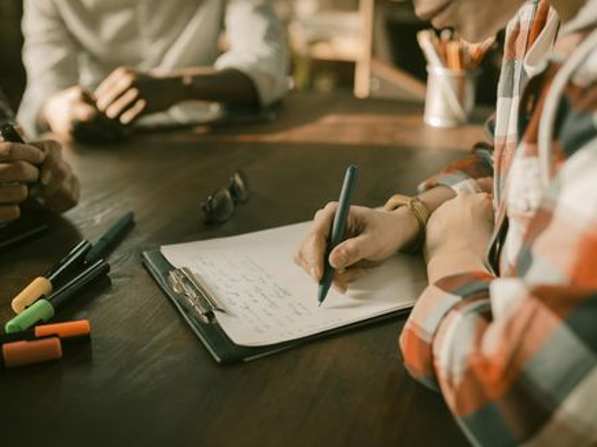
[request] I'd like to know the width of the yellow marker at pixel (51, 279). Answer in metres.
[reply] approximately 0.018 m
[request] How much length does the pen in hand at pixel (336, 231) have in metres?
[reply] approximately 0.146 m
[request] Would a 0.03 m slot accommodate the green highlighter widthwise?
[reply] yes
